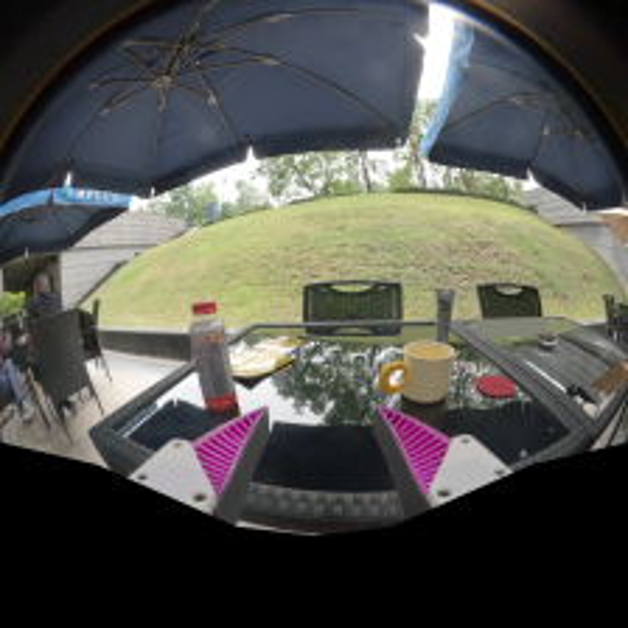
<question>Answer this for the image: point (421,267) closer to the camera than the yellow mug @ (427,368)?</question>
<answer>no</answer>
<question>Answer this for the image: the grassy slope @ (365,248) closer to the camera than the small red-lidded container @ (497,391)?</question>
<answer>no</answer>
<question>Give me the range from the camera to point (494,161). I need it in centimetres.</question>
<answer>~137.4 centimetres</answer>
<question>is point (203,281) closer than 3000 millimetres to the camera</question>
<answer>no</answer>
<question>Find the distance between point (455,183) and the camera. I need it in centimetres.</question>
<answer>~408.8 centimetres</answer>
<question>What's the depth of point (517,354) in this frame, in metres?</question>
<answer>~0.467 metres</answer>
